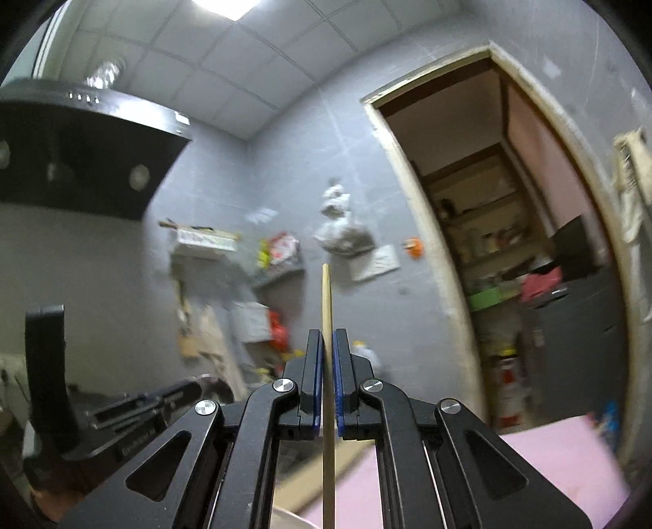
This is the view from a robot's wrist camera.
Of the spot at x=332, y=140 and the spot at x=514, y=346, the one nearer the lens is the spot at x=332, y=140.
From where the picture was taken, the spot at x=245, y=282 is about 107.5 cm away.
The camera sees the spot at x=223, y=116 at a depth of 117.2 cm.
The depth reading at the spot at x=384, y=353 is 81.9 cm.
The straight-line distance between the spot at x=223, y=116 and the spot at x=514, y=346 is 243.4 cm.
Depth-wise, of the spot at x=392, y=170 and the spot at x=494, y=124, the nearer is the spot at x=392, y=170.
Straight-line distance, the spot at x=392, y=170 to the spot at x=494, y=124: 157.7 cm.
